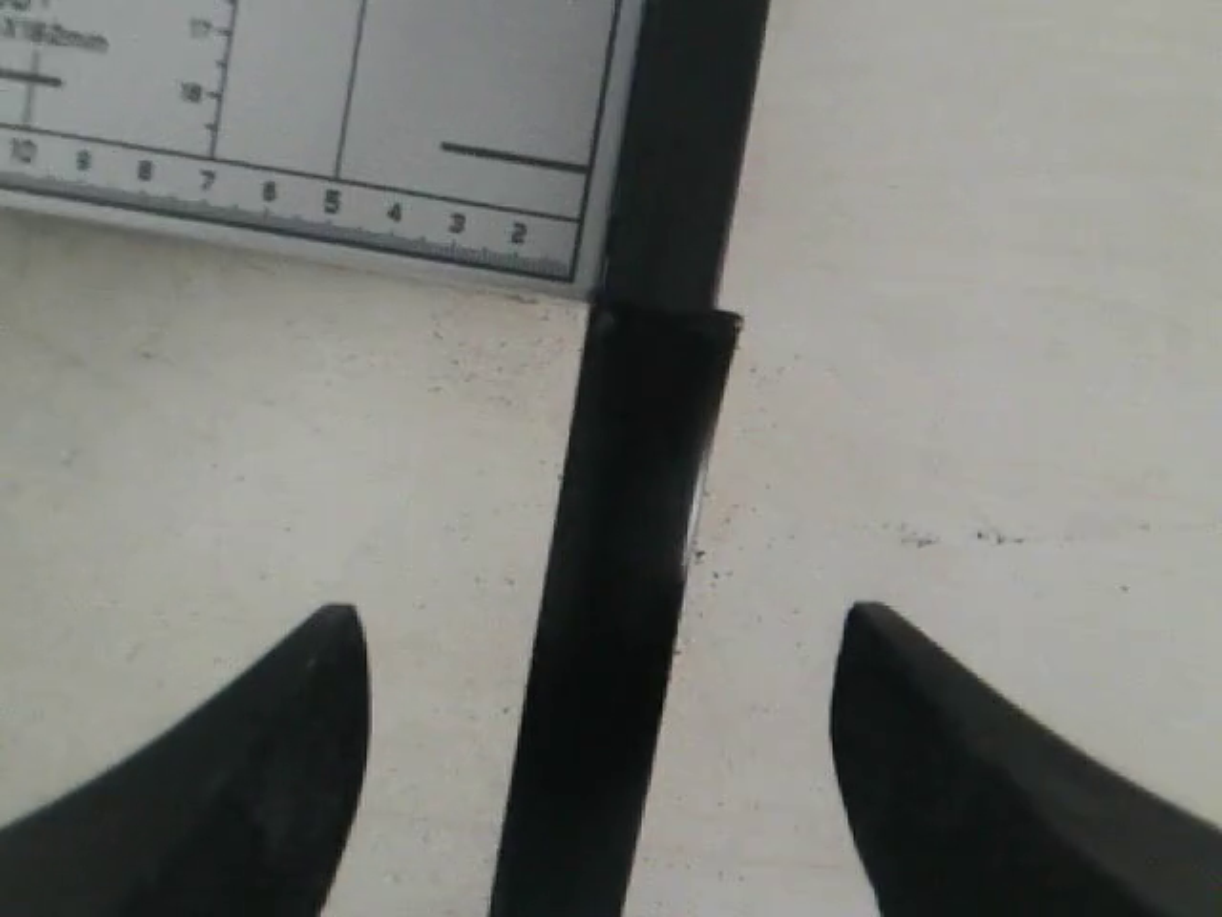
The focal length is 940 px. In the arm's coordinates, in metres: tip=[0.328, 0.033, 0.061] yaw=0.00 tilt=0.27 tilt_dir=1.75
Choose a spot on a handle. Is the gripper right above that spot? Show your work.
Handle: pixel (621, 633)
Where the gripper would land: (603, 666)
Offset right in the picture ≈ 0.002 m
Offset up in the picture ≈ 0.011 m
Picture right, in the arm's axes = (cos(yaw), sin(yaw)) = (cos(0.00), sin(0.00)) = (1.000, 0.000)
Picture up, in the arm's axes = (-sin(yaw), cos(yaw)) = (0.000, 1.000)
Move = offset right · picture right + offset up · picture up = 0.002 · (1.000, 0.000) + 0.011 · (0.000, 1.000) = (0.002, 0.011) m
Goal = tip + move = (0.328, 0.033) + (0.002, 0.011) = (0.330, 0.044) m
Distance to move = √(0.002² + 0.011²) = 0.011 m
Lined up (within 0.02 m)? 0.011 < 0.02, so yes
